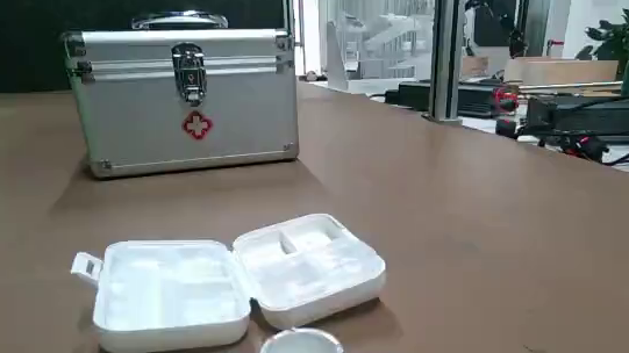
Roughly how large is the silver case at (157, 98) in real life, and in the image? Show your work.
True span ≈ 24.0 cm
Opposite edges: (78, 106), (294, 87)
Span in pixels = sqrt((294 - 78)^2 + (106 - 87)^2) = 217 px
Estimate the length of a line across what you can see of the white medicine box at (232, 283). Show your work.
True span ≈ 15.1 cm
Opposite edges: (95, 304), (383, 262)
Span in pixels = sqrt((383 - 95)^2 + (304 - 262)^2) = 291 px
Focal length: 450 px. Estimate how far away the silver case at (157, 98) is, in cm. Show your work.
Distance from the camera = focal length * true span / span in pixels = 450 * 24.0 / 217 = 49.8 cm
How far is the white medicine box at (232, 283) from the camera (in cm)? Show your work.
Distance from the camera = focal length * true span / span in pixels = 450 * 15.1 / 291 = 23.4 cm
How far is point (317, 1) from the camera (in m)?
5.283
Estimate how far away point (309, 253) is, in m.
0.286
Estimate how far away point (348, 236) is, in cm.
29.6
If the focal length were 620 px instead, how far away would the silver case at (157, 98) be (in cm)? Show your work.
Distance from the camera = focal length * true span / span in pixels = 620 * 24.0 / 217 = 68.6 cm
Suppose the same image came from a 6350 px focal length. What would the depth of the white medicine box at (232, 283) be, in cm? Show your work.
Distance from the camera = focal length * true span / span in pixels = 6350 * 15.1 / 291 = 329.5 cm
